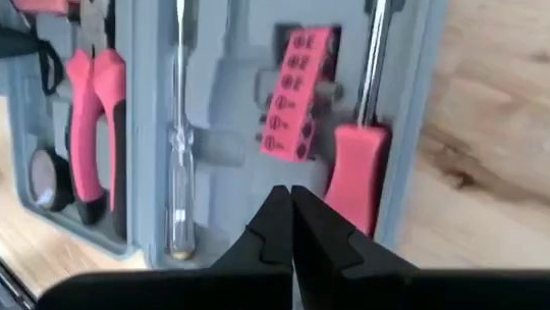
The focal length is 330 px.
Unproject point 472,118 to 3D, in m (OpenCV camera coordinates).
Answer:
(0.072, -0.013, 0.122)

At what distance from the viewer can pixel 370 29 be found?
12.2 centimetres

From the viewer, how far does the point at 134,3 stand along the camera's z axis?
15.4cm

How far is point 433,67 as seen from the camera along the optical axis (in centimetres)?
11.7

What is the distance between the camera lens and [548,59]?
0.109m

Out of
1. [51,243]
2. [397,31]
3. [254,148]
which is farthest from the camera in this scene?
[51,243]

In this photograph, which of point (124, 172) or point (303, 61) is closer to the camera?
point (303, 61)

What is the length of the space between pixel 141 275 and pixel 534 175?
132 mm

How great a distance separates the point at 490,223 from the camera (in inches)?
4.91

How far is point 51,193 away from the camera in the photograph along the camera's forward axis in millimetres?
218

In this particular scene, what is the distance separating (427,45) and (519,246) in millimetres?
80

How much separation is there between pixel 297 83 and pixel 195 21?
6.0cm

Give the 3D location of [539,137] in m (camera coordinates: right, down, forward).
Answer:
(0.090, -0.006, 0.114)

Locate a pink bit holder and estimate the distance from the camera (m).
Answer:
[296, 93], 0.132 m

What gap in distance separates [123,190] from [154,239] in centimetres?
3.2

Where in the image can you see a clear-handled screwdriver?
(179, 160)

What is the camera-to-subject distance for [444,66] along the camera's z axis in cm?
12.3

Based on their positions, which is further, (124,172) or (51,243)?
(51,243)

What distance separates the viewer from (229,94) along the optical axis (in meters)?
0.155
